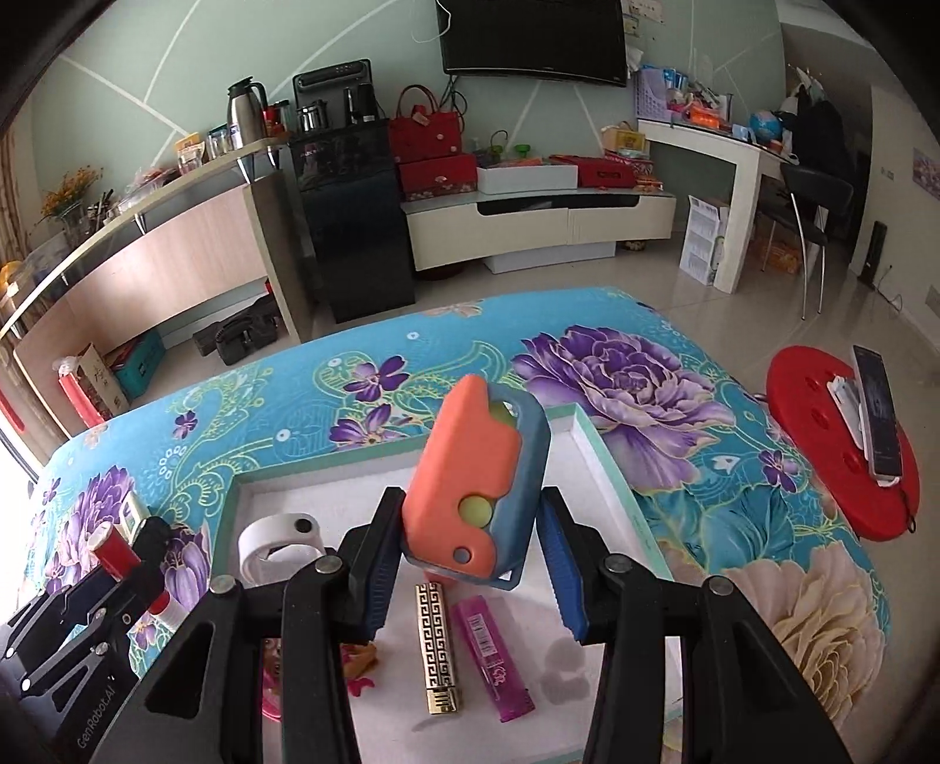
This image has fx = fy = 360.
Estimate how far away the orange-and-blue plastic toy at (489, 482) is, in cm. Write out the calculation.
Real span ≈ 4.0 cm
Endpoints: (417, 465), (539, 495)
Apparent span = √((539 − 417)² + (495 − 465)²) = 126 px
Depth = focal length × real span / apparent span = 360 × 4.0 / 126 = 11.4 cm
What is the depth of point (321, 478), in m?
0.270
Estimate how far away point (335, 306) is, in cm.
123.0
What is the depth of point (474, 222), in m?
1.210
